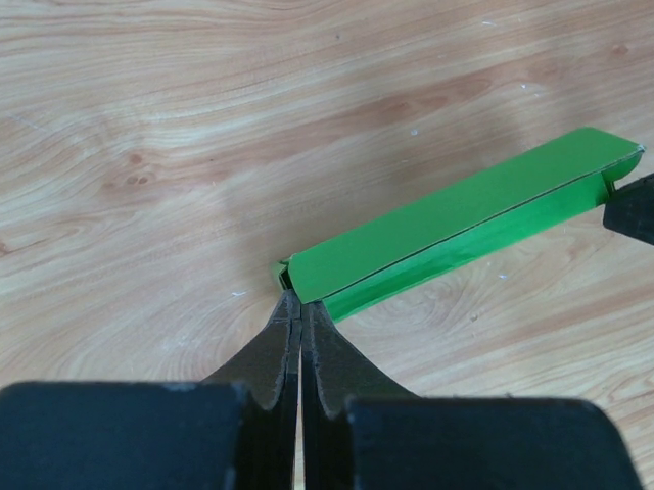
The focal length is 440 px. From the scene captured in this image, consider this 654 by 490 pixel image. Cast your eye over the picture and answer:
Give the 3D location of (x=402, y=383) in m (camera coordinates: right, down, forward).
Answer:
(0.040, 0.074, 0.237)

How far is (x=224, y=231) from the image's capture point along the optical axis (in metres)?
0.223

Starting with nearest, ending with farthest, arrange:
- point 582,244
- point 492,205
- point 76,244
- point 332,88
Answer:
point 492,205 → point 76,244 → point 332,88 → point 582,244

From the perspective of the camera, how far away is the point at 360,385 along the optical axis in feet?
0.248

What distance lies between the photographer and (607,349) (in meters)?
0.256

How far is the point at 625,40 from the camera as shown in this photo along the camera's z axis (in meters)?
0.260

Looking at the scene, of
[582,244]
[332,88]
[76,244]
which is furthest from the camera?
[582,244]

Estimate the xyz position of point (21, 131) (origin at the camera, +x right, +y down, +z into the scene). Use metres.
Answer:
(-0.150, -0.056, 0.208)

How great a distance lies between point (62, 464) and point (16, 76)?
245 mm

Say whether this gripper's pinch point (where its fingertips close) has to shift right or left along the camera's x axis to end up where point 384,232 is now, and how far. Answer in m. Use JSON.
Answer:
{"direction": "right", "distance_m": 0.029}

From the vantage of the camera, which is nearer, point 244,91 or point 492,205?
point 492,205

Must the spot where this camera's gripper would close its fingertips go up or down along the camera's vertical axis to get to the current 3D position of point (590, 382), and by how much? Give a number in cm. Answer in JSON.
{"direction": "down", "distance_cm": 5.9}

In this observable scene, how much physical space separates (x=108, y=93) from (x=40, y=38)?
0.042m

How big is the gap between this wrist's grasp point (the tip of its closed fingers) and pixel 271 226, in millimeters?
85

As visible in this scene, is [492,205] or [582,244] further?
[582,244]

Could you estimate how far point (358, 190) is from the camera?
234 millimetres

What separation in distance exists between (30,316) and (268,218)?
0.126m

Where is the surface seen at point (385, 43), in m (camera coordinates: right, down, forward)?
(0.031, -0.108, 0.237)

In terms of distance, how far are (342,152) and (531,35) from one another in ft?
0.418

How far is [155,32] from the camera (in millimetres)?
219

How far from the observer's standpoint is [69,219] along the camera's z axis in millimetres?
211

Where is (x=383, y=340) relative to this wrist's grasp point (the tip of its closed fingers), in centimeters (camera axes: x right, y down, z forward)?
(3.9, 3.2, 8.6)

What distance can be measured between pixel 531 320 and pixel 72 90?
10.62 inches

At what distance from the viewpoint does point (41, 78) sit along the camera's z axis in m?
0.210

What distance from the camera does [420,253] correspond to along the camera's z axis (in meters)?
0.146

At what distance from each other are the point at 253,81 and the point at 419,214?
0.401ft

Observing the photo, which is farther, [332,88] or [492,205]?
[332,88]
